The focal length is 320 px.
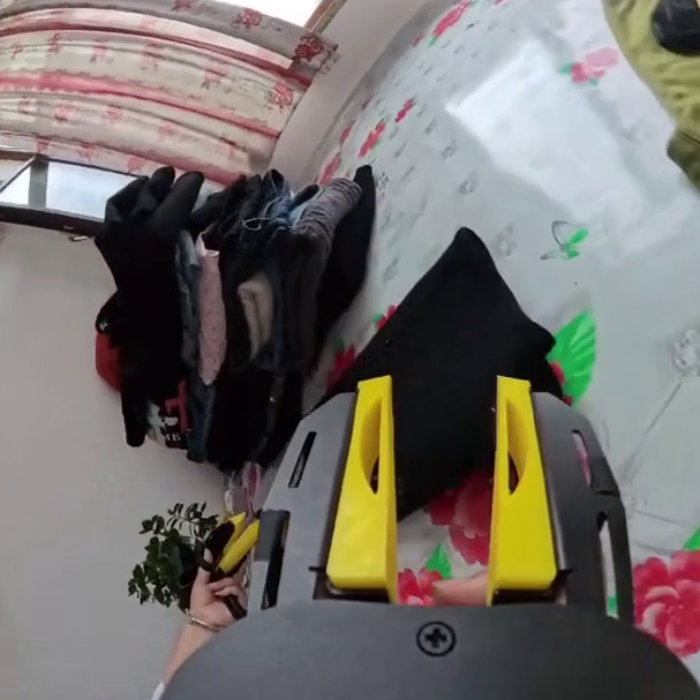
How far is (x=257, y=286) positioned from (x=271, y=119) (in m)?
1.245

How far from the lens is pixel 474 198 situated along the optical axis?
0.391 m

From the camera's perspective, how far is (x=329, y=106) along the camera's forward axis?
1.330 meters

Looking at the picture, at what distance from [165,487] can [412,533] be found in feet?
5.354

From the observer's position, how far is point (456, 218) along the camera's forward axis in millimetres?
416

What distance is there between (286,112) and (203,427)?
1.408 meters

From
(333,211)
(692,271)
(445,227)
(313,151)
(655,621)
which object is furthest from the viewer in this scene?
(313,151)

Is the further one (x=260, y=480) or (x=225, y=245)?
(x=260, y=480)

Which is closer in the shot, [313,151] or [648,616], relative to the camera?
[648,616]

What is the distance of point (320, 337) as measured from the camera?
738 mm

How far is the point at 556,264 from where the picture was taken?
253 millimetres

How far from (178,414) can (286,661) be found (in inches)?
32.64

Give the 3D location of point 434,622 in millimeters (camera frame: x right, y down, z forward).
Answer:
(12, 45, 40)

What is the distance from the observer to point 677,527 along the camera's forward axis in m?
0.109

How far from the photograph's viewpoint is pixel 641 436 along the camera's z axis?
15.1 cm

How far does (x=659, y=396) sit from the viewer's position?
0.146m

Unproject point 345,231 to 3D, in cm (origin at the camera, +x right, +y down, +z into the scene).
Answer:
(-1.5, -23.4, 62.9)

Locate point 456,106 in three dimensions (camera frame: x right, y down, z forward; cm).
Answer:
(17.4, -48.0, 51.4)

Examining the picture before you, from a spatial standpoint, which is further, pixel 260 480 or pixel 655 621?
pixel 260 480

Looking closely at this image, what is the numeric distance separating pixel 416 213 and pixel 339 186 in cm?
22.8

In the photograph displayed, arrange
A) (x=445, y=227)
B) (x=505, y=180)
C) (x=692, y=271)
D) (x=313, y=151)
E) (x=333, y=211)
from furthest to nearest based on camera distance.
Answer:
(x=313, y=151) → (x=333, y=211) → (x=445, y=227) → (x=505, y=180) → (x=692, y=271)

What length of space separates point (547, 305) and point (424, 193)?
0.354 metres

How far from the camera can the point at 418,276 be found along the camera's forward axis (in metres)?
0.464
